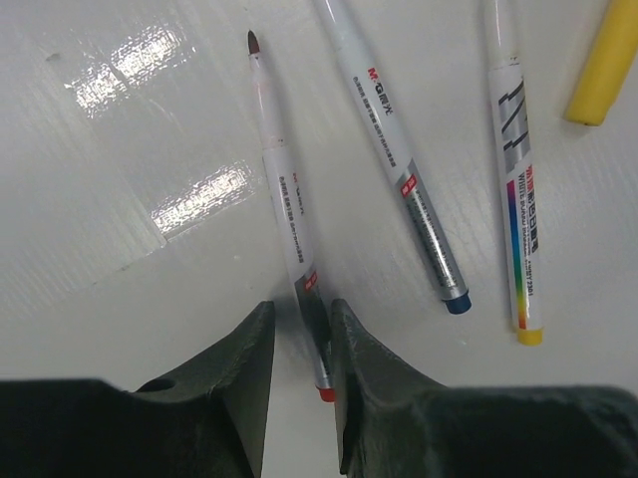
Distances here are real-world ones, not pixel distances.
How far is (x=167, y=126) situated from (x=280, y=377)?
105mm

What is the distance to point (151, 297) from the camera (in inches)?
5.88

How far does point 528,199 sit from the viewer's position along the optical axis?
129 mm

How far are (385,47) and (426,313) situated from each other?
0.096m

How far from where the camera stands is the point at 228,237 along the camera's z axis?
14.2 cm

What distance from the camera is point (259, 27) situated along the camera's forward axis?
0.121 m

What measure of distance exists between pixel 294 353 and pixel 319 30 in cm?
11.7

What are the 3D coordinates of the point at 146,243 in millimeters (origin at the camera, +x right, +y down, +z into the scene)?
(-66, 0, 143)

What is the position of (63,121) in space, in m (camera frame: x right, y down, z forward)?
(-0.089, -0.041, 0.130)

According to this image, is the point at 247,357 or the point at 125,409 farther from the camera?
the point at 247,357

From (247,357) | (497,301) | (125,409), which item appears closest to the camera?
(125,409)

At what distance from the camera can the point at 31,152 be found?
0.134 meters

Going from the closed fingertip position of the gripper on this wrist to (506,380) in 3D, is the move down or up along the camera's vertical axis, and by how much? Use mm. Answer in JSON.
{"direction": "down", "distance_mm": 32}

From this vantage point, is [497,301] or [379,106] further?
[497,301]

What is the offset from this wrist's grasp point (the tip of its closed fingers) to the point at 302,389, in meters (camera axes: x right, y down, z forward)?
(-0.001, 0.037, 0.013)

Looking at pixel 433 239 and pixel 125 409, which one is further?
pixel 433 239

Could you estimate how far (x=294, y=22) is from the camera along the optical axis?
0.121 metres

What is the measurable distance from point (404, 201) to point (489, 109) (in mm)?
41

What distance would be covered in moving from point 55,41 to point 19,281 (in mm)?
89

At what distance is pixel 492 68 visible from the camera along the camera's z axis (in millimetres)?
121

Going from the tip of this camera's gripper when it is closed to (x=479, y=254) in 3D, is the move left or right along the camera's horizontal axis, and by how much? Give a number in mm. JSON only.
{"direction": "right", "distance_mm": 66}

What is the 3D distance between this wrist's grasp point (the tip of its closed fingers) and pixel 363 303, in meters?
0.023

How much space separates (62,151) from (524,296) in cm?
17.1

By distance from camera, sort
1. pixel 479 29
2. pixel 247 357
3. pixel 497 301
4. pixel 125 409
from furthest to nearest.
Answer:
pixel 497 301 > pixel 479 29 > pixel 247 357 > pixel 125 409

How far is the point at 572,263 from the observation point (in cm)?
14.3

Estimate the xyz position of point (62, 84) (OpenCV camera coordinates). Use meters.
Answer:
(-0.087, -0.052, 0.127)

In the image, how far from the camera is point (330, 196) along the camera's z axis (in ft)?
0.449
